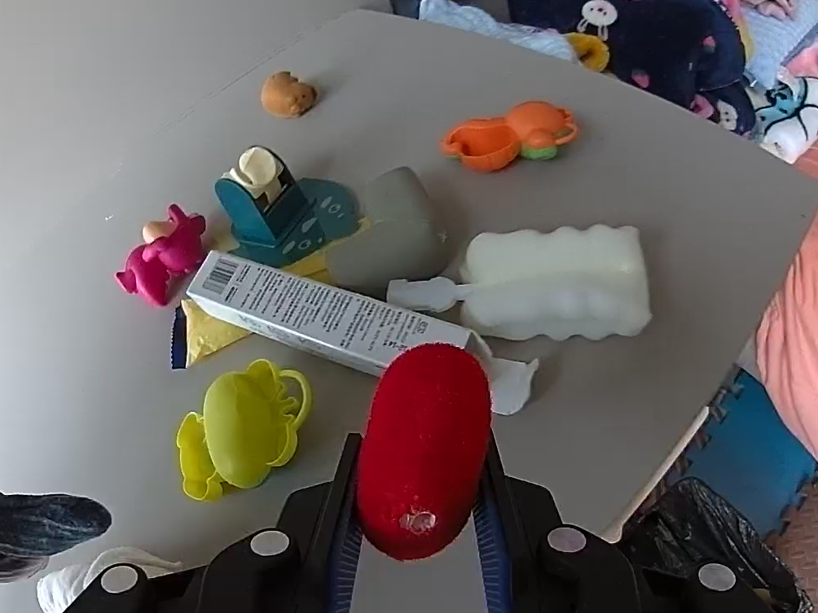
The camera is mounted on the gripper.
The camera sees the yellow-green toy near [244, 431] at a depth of 19.7 cm.
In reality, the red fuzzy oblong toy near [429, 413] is 2.5 cm wide.
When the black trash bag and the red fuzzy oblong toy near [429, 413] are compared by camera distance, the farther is the black trash bag.
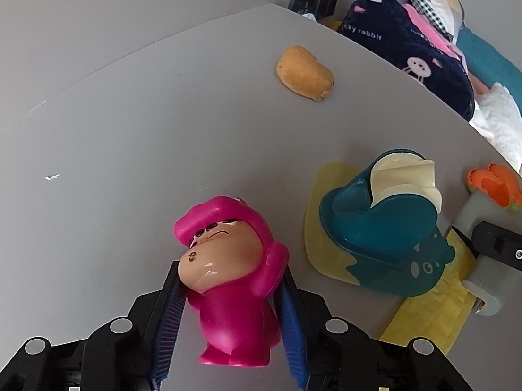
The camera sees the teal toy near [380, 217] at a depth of 12.3 cm.
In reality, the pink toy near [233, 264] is 3.3 cm wide.
